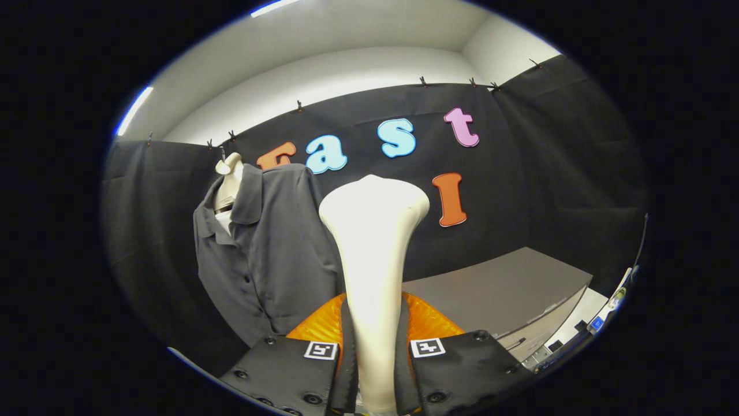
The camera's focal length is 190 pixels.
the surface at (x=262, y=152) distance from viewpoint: 100.8 cm.
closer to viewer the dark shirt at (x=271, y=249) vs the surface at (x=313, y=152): The dark shirt at (x=271, y=249).
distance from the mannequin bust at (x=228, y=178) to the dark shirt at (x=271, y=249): 24.1 cm.
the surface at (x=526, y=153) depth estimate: 79.6 cm.
